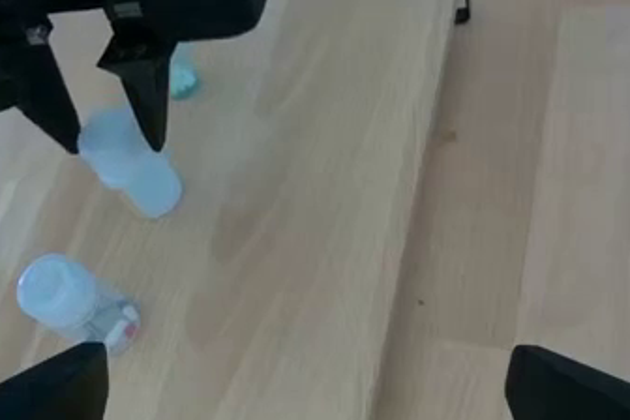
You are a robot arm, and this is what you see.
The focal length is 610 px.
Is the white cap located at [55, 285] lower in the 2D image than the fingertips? no
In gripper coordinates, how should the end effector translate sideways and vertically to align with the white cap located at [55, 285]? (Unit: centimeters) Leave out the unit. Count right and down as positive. -10.1, 4.4
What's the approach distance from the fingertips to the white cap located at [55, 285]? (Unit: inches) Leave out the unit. 6.4
